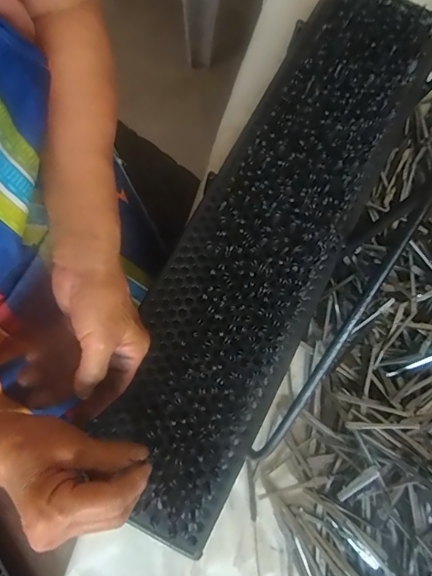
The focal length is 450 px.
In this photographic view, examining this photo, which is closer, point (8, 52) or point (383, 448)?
point (8, 52)

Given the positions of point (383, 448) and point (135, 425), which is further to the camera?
point (383, 448)

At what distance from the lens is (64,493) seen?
0.946 ft

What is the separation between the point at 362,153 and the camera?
44.4 cm

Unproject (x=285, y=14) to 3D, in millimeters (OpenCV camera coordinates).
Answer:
(88, -353, 566)

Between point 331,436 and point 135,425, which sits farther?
point 331,436

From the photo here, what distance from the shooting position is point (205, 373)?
40.3cm

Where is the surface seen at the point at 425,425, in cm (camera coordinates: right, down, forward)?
(19.5, 12.8, 44.3)

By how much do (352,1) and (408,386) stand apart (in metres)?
0.404

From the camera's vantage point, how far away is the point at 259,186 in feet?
1.391

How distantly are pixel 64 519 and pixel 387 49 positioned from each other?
51.7 cm

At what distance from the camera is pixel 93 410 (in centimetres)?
37.0

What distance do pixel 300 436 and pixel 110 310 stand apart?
0.248 m

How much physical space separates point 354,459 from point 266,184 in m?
0.274

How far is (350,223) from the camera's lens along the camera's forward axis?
0.442 metres

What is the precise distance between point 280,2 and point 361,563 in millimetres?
641

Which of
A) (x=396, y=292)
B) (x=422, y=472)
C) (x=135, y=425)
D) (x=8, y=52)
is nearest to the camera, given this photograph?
(x=8, y=52)

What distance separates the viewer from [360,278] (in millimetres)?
482

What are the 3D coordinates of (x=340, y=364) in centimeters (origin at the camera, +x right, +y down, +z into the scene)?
(12.7, 7.7, 48.0)

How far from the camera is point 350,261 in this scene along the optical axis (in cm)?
48.9

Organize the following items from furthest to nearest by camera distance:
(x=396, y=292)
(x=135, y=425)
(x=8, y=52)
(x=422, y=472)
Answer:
(x=396, y=292) > (x=422, y=472) > (x=135, y=425) > (x=8, y=52)

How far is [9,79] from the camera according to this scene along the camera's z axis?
0.854 feet

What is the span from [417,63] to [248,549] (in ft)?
1.701
